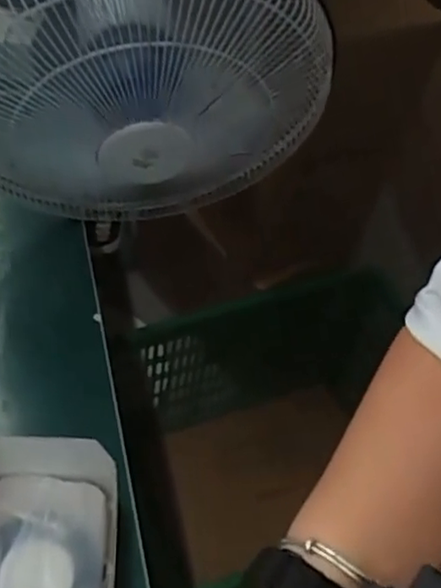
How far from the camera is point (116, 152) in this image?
0.65m

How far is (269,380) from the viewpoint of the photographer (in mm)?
1478

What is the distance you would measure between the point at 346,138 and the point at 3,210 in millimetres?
636

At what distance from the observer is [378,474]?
0.36 metres

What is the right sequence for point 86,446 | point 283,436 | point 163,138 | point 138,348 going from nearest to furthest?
1. point 86,446
2. point 163,138
3. point 138,348
4. point 283,436

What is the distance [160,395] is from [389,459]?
1.01 m

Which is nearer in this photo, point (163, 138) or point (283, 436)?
point (163, 138)

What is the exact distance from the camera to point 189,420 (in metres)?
1.42

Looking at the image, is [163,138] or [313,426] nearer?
[163,138]

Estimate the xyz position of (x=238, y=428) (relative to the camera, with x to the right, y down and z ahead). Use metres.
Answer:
(0.041, 0.308, 1.476)

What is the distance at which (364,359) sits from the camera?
60.70 inches

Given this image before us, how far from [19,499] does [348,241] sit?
105.2 centimetres

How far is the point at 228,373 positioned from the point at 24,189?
2.365 ft

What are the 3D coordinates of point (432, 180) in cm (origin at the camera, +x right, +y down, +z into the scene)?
(45.4, -24.4, 140.0)

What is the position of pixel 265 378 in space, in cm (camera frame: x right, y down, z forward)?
(10.2, 19.3, 146.8)

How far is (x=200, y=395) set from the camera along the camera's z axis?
1401 millimetres

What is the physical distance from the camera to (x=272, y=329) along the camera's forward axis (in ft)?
4.54

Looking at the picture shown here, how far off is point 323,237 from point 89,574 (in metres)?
1.01

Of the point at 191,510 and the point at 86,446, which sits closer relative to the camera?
the point at 86,446

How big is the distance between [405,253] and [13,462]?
3.831 feet

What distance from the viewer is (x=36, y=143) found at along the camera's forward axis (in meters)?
0.65

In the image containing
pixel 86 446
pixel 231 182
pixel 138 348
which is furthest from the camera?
pixel 138 348

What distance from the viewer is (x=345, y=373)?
1.54 meters
